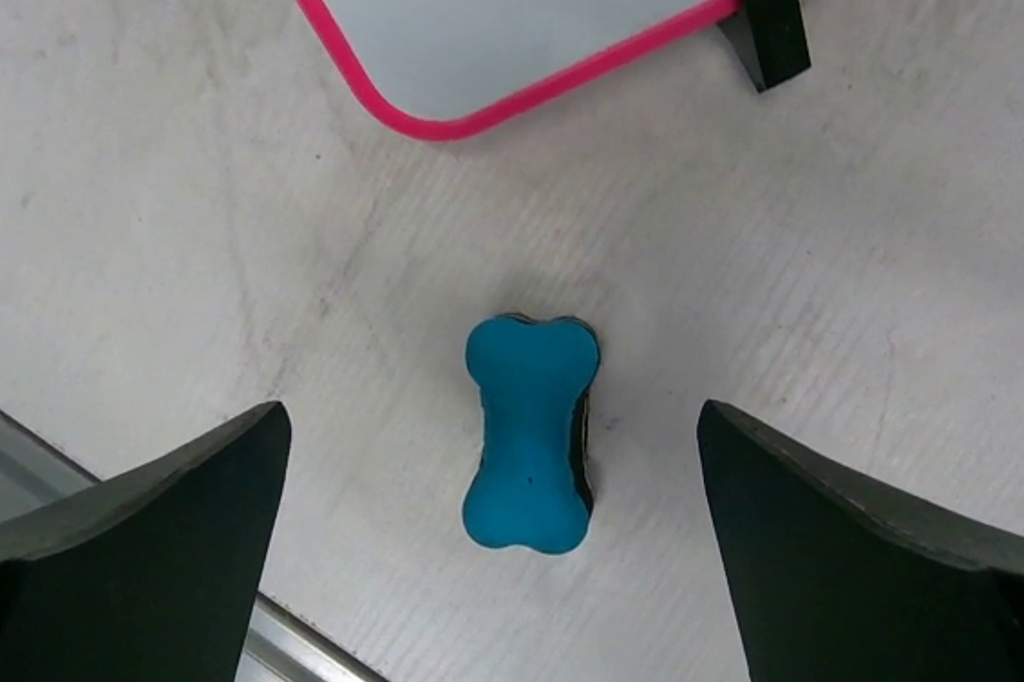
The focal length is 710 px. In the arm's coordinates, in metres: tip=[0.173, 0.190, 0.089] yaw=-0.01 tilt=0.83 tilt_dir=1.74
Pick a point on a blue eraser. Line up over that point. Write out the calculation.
Blue eraser: pixel (534, 369)
Spot straight below the gripper: (533, 384)
Error right in the picture: about 0.001 m
Error up in the picture: about 0.004 m
Picture right, in the arm's axes = (cos(yaw), sin(yaw)) = (cos(-0.01), sin(-0.01)) = (1.000, -0.010)
Picture up, in the arm's axes = (-sin(yaw), cos(yaw)) = (0.010, 1.000)
Move = error right * picture right + error up * picture up = 0.001 * (1.000, -0.010) + 0.004 * (0.010, 1.000) = (0.001, 0.004) m
New position = tip + move = (0.173, 0.190) + (0.001, 0.004) = (0.174, 0.194) m
Length of the move = sqrt(0.001^2 + 0.004^2) = 0.004 m
Lined up before moving (within 0.02 m)? 0.004 < 0.02, so yes
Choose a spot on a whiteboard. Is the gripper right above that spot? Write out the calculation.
Whiteboard: pixel (462, 11)
Spot straight below the gripper: (533, 384)
Error right in the picture: about -0.015 m
Error up in the picture: about 0.099 m
Picture right, in the arm's axes = (cos(yaw), sin(yaw)) = (cos(-0.01), sin(-0.01)) = (1.000, -0.010)
Picture up, in the arm's axes = (-sin(yaw), cos(yaw)) = (0.010, 1.000)
Move = error right * picture right + error up * picture up = -0.015 * (1.000, -0.010) + 0.099 * (0.010, 1.000) = (-0.014, 0.099) m
New position = tip + move = (0.173, 0.190) + (-0.014, 0.099) = (0.159, 0.289) m
Length of the move = sqrt((-0.014)^2 + 0.099^2) = 0.100 m
Lined up (within 0.02 m)? 0.100 >= 0.02, so no
